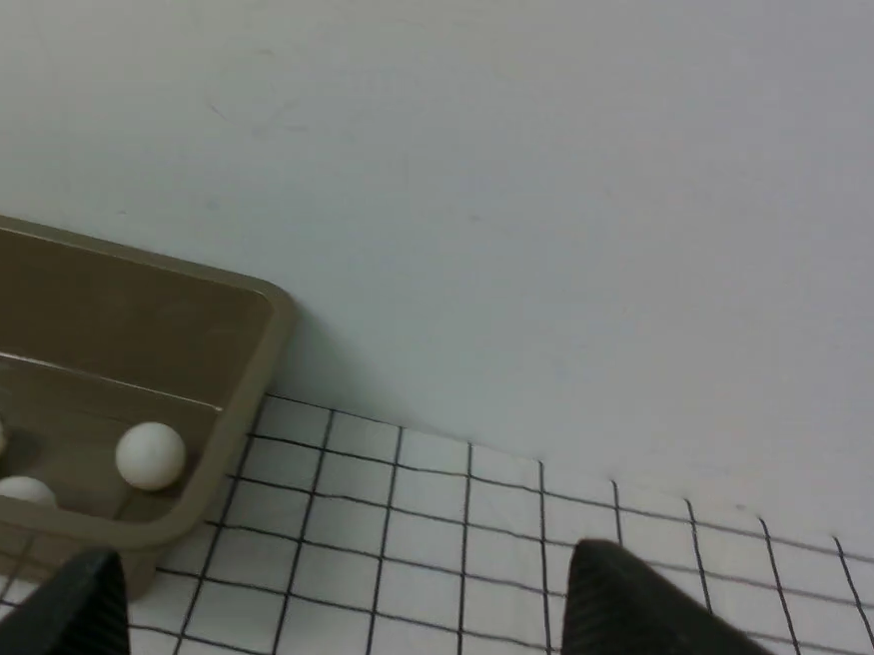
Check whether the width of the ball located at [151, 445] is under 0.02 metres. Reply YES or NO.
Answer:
NO
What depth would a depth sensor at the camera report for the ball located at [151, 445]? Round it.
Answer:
About 0.52 metres
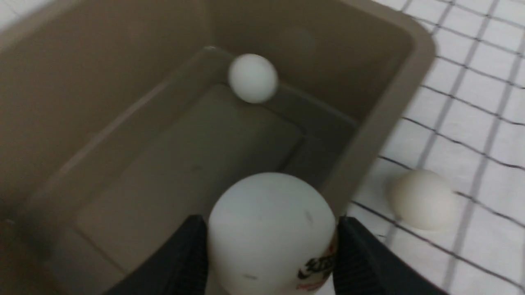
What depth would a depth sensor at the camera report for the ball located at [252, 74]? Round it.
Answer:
About 0.31 metres
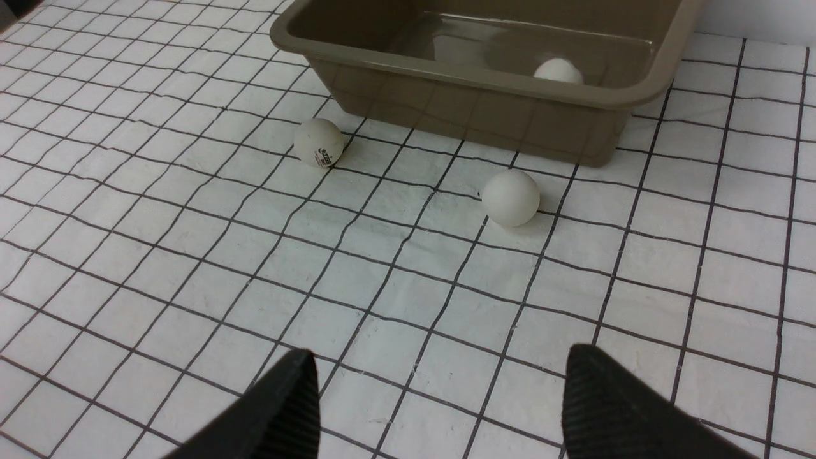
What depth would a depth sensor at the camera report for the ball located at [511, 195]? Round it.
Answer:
About 0.39 metres
